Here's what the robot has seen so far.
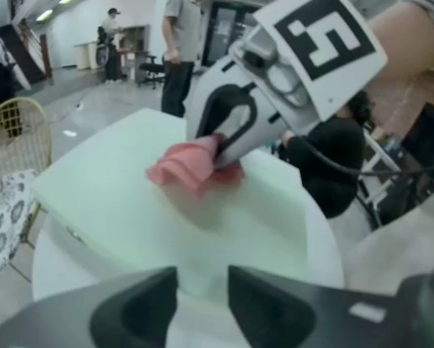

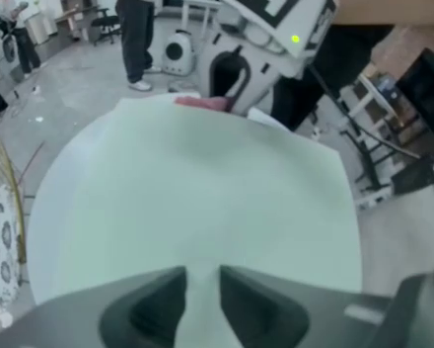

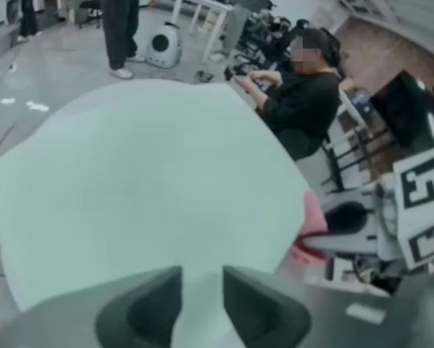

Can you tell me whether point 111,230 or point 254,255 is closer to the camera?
Point 111,230.
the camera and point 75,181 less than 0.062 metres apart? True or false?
False.
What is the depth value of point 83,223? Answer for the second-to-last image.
Approximately 0.099 metres.
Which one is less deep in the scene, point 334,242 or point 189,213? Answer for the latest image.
Point 189,213.
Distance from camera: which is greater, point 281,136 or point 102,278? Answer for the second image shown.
Point 281,136.
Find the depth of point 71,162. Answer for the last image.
Approximately 0.089 metres.
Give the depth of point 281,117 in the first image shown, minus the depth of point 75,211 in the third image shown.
0.057 metres.
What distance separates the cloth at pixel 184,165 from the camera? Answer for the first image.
Approximately 0.127 metres.
